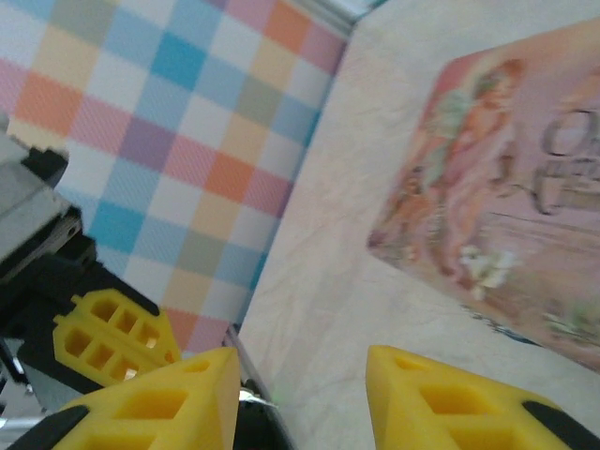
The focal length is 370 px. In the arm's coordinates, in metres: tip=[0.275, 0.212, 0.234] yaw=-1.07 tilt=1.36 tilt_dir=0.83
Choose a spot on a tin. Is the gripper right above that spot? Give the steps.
Tin: pixel (506, 187)
Where the gripper would land: (594, 435)
Gap right in the picture ≈ 0.018 m (measured in the arm's xy plane; from this camera angle, the point appears left of the landing spot)
Gap up in the picture ≈ 0.129 m
Picture right, in the arm's axes = (cos(yaw), sin(yaw)) = (cos(-1.07), sin(-1.07)) = (0.480, -0.877)
Picture up, in the arm's axes = (-sin(yaw), cos(yaw)) = (0.877, 0.480)
Move = gap right × picture right + gap up × picture up = 0.018 × (0.480, -0.877) + 0.129 × (0.877, 0.480) = (0.122, 0.046) m
New position = tip + move = (0.275, 0.212) + (0.122, 0.046) = (0.397, 0.258) m
Length of the move = √(0.122² + 0.046²) = 0.130 m
Lined up (within 0.02 m)? 0.130 ≥ 0.02, so no
